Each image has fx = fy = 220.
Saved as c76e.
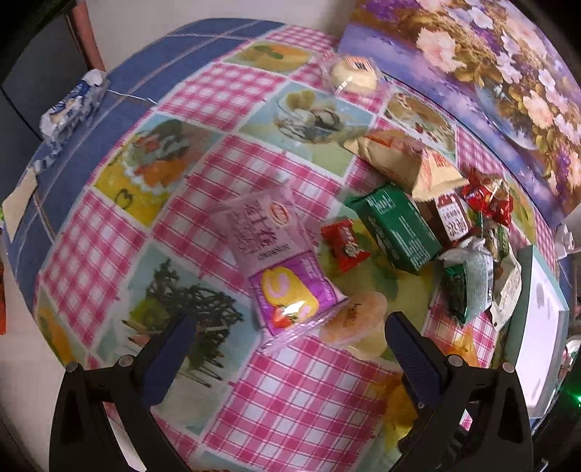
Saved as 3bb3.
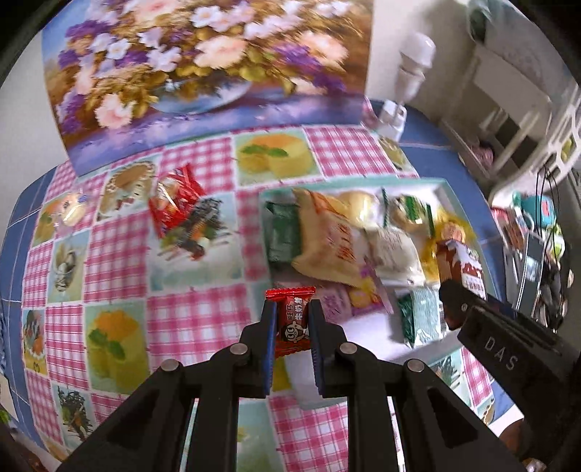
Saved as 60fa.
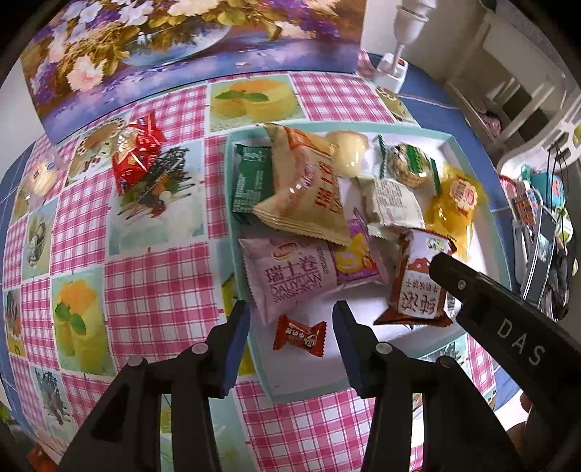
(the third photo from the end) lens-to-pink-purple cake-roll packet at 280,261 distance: 5.1 inches
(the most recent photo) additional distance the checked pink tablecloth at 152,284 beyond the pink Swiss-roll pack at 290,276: 1.1 inches
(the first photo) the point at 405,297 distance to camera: 6.6 inches
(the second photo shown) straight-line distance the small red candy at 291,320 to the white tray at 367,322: 5.6 inches
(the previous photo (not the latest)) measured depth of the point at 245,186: 11.3 inches
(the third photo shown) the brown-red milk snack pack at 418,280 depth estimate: 5.5 inches
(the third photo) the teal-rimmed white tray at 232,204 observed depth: 6.7 inches
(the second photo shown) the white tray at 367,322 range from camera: 8.7 inches
